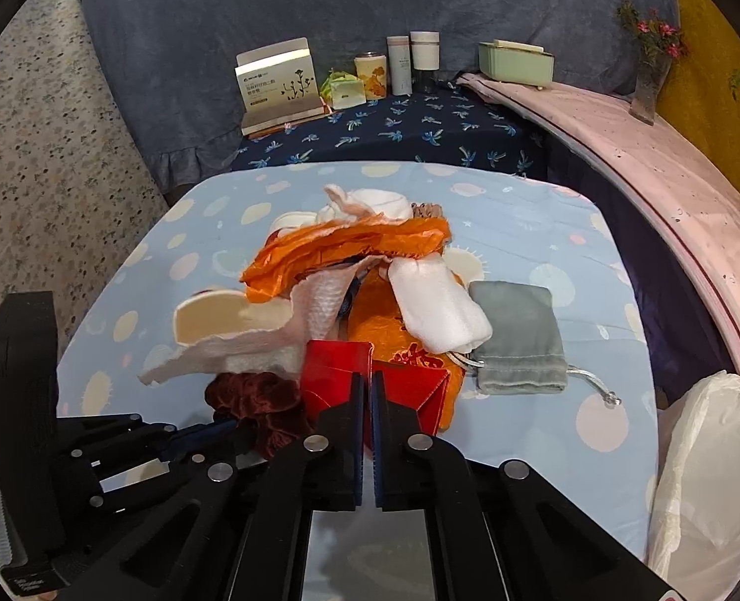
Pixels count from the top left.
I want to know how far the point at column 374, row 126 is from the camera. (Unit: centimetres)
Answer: Looks like 58.5 cm.
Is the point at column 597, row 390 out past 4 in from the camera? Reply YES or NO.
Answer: YES
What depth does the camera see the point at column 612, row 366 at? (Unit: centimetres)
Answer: The depth is 18.6 cm.
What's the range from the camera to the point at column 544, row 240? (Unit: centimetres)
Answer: Around 28.0 cm.
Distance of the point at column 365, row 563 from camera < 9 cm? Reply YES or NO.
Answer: NO
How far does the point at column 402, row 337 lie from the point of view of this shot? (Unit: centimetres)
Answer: It's roughly 20.3 cm from the lens.
